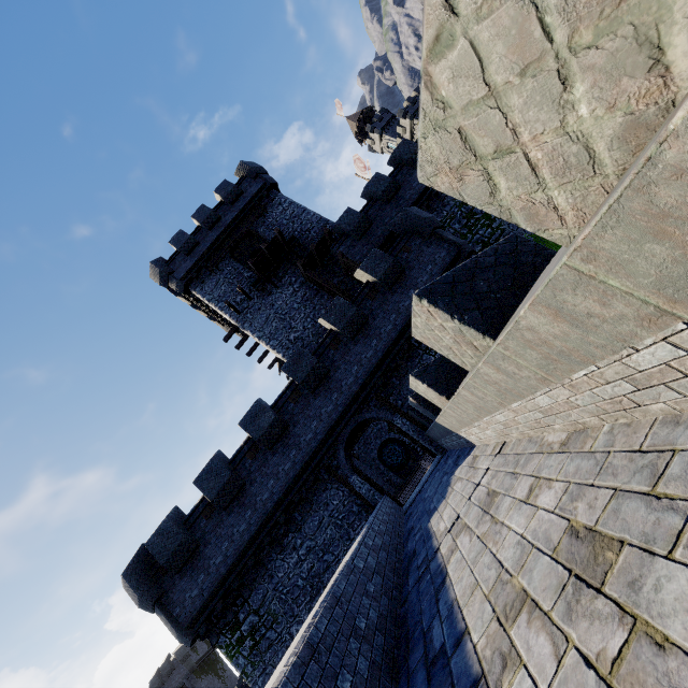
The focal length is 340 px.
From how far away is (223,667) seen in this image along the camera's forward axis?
52281 mm

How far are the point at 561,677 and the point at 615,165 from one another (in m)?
2.30

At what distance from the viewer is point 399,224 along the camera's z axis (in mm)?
17266

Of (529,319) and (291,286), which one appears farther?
(291,286)

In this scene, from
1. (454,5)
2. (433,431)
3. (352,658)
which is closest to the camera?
(454,5)

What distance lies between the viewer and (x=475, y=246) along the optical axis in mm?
19828

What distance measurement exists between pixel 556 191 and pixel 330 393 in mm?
14051

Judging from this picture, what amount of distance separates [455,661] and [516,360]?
2399 mm

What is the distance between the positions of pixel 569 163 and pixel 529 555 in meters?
2.68

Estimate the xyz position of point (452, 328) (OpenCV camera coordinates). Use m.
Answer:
(1.20, -0.17, 3.83)

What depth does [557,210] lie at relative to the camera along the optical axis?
1.73 metres

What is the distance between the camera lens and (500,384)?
3.51m

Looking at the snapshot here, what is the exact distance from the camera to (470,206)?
20.7 metres

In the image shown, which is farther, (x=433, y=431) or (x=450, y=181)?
(x=433, y=431)

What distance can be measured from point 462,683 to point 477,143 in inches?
134

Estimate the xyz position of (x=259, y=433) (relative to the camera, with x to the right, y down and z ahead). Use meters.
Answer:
(-3.62, 3.85, 14.75)

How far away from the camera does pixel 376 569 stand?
593 cm

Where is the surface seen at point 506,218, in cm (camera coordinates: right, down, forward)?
(94, -72, 198)

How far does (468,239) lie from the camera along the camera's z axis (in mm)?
20062

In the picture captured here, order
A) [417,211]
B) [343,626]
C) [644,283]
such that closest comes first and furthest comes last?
[644,283] → [343,626] → [417,211]

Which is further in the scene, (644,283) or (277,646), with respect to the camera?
(277,646)

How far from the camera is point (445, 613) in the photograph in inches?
135

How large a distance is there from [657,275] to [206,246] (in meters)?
26.9
